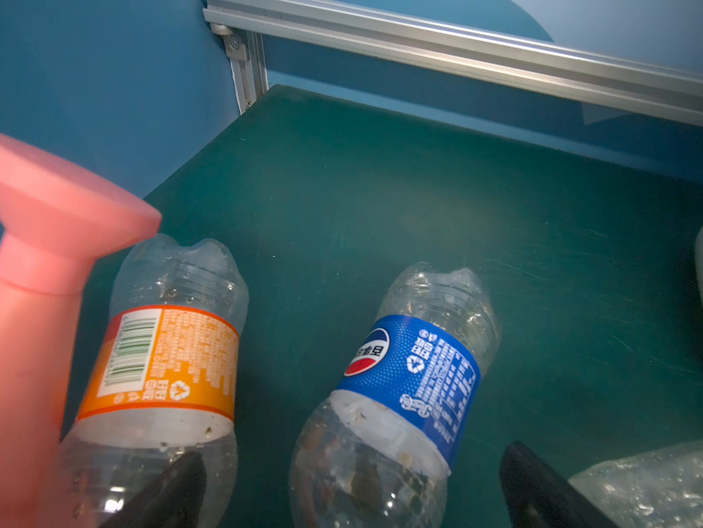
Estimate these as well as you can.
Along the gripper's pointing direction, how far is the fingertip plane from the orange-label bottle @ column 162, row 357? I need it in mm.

The orange-label bottle @ column 162, row 357 is 28 mm ahead.

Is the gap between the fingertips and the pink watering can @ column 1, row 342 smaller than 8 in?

Yes.

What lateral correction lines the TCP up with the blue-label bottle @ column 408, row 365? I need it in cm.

Close to 2.5 cm to the right.

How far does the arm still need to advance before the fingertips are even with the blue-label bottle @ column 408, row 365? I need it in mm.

31 mm from the fingertips.

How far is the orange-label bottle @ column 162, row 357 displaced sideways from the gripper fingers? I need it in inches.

That's 2.8 in to the left.

